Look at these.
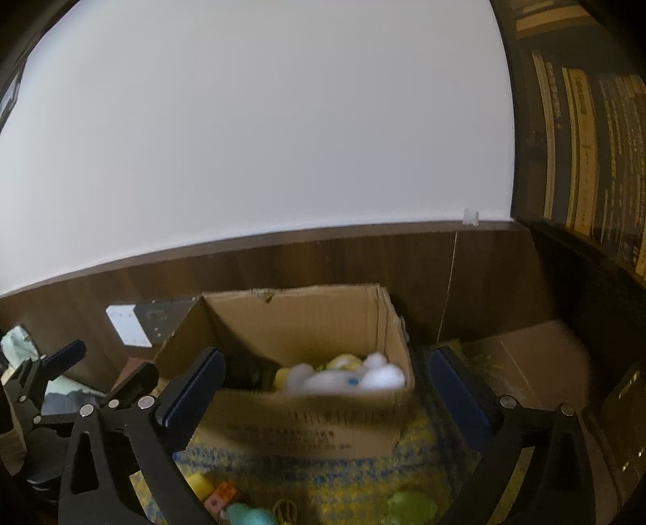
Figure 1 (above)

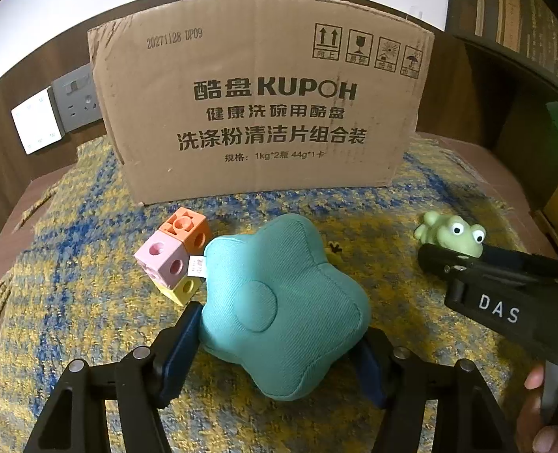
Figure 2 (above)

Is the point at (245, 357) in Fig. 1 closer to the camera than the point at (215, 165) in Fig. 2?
No.
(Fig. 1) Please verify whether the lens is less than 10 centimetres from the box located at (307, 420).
No.
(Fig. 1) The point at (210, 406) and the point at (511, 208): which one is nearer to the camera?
The point at (210, 406).
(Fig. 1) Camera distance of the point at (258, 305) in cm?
29.7 centimetres.
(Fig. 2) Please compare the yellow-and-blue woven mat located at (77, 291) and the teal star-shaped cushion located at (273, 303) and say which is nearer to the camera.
The teal star-shaped cushion.
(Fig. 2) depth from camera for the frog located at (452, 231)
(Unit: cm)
12.8 centimetres.
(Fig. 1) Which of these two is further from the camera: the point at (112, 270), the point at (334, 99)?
The point at (112, 270).
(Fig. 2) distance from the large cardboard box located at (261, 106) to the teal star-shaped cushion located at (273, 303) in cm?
11.8 centimetres.
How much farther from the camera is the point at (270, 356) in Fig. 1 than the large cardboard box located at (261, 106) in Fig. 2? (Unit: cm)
19.8 centimetres.
